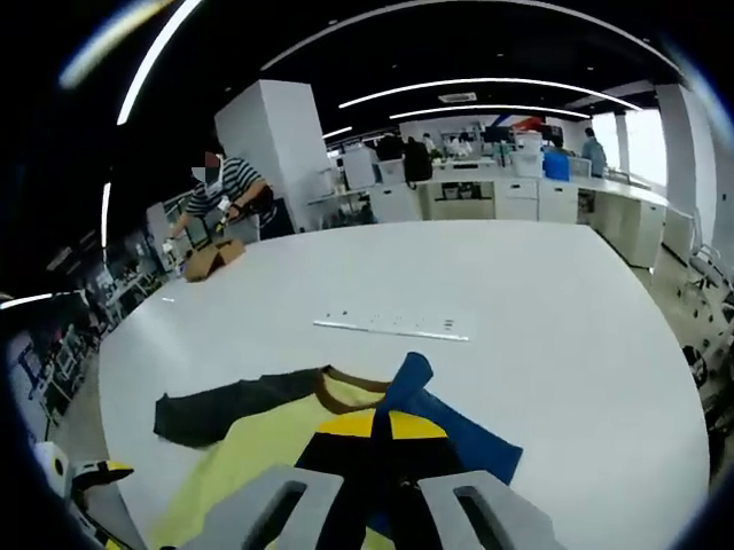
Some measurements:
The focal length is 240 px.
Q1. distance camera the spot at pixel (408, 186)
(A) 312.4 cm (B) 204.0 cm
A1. (B) 204.0 cm

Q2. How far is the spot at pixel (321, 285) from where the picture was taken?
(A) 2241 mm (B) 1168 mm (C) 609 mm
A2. (C) 609 mm

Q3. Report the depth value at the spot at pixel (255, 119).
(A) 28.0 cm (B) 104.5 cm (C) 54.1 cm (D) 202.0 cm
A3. (D) 202.0 cm

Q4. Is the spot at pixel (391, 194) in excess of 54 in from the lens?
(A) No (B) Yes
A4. (B) Yes

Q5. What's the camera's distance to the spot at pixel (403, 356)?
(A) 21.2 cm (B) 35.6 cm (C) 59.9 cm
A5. (B) 35.6 cm

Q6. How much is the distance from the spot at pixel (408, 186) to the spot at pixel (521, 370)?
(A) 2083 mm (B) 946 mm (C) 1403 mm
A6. (A) 2083 mm

